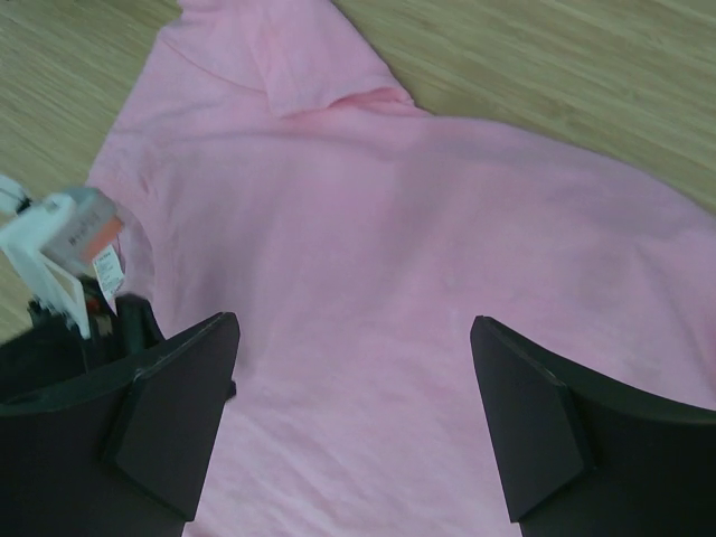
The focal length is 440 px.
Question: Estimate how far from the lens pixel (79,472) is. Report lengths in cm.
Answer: Estimated at 6.6 cm.

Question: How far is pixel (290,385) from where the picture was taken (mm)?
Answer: Estimated at 339 mm.

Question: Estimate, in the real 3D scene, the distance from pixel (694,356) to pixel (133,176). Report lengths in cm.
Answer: It's about 42.3 cm.

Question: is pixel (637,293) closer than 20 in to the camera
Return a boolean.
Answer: True

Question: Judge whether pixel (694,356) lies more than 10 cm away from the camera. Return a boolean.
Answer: True

